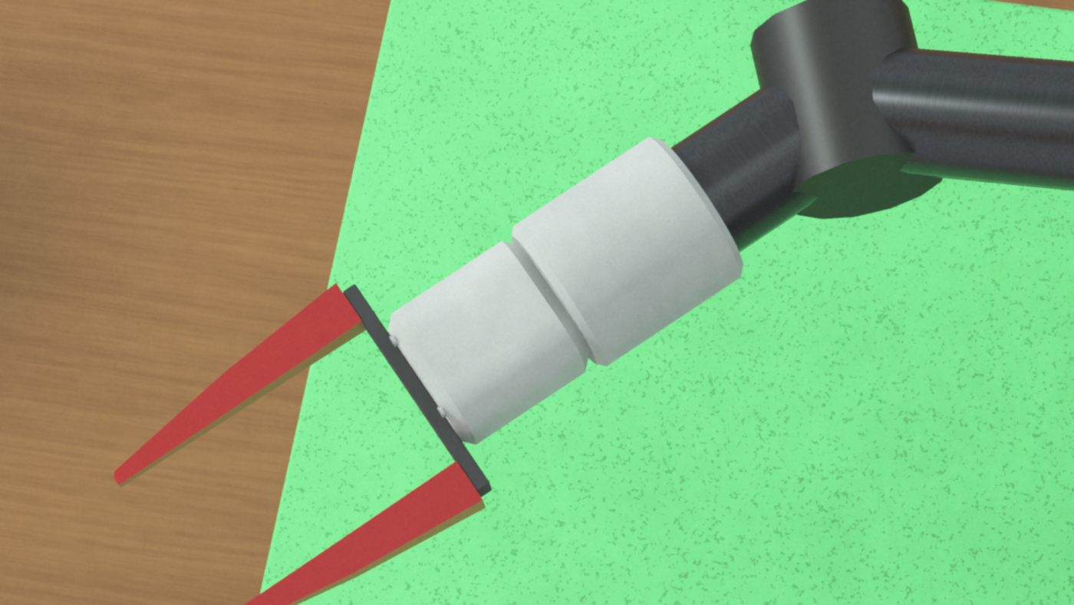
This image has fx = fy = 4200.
closest between the spot at pixel (505, 354) and the spot at pixel (647, 342) = spot at pixel (505, 354)
closest between the spot at pixel (11, 471) and the spot at pixel (912, 207) = spot at pixel (912, 207)
closest between the spot at pixel (373, 117) and the spot at pixel (54, 318) = spot at pixel (373, 117)
the spot at pixel (211, 451) depth value (m) = 2.9
dist the spot at pixel (912, 207) to the spot at pixel (54, 318) (m) = 1.2
straight-line distance the spot at pixel (505, 354) to the spot at pixel (647, 342) (m) = 0.3
3D distance between the spot at pixel (11, 471) and the spot at pixel (373, 117) (m) = 1.0
